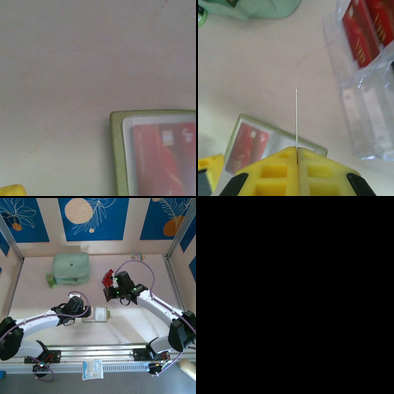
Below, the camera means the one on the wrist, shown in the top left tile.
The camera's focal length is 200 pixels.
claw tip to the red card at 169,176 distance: 0.061 m
